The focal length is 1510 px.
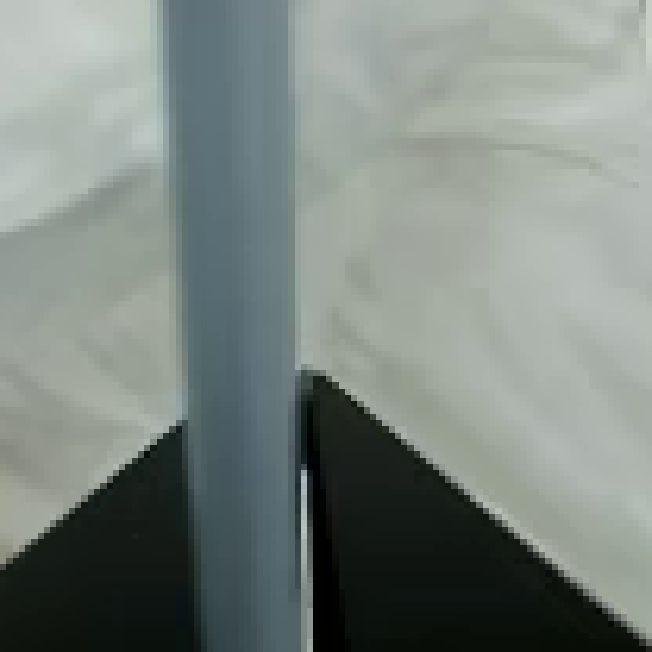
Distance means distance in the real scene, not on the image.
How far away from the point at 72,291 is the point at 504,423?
0.079 metres

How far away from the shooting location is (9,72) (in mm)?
250

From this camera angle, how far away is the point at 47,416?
23.7cm

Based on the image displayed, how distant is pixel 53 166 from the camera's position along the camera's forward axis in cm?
24.8

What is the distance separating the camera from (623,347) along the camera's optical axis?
281 millimetres

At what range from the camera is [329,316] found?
257 mm

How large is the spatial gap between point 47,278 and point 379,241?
60 millimetres

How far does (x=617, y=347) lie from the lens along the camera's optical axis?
280mm

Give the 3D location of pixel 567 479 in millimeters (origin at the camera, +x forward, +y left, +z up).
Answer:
(271, -42, -27)

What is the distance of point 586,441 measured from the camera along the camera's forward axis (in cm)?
27.4

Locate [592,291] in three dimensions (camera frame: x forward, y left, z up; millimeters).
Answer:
(282, -49, 6)

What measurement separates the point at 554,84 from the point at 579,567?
0.093 metres

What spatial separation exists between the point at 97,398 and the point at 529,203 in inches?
3.68

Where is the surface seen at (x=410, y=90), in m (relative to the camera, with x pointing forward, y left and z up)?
(0.283, -0.016, 0.044)

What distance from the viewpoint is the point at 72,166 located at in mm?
250

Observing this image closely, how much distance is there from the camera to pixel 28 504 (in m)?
0.238

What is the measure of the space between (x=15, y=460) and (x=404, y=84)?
0.336ft
